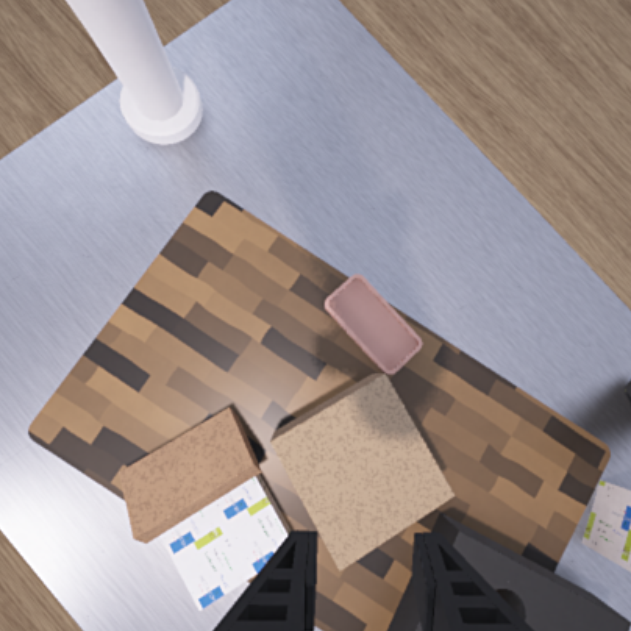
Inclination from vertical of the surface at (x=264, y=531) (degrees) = 90
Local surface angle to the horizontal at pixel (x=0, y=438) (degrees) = 0
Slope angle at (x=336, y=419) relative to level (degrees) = 0
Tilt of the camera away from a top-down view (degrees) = 8
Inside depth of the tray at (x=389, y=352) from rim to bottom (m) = 0.008
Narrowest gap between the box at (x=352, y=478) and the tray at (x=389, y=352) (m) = 0.010
